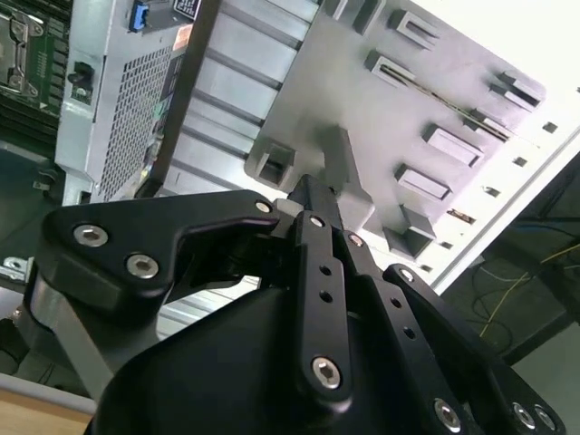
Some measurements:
Out of the surface at (30,415) and the surface at (234,135), the one further from the camera is the surface at (30,415).
Out of the surface at (199,154) and the surface at (136,52), the one further from the camera is the surface at (199,154).
Seen from the camera, the surface at (423,352) lies at a depth of 8 cm.
From the surface at (30,415) to the surface at (234,135) it is 100 cm.
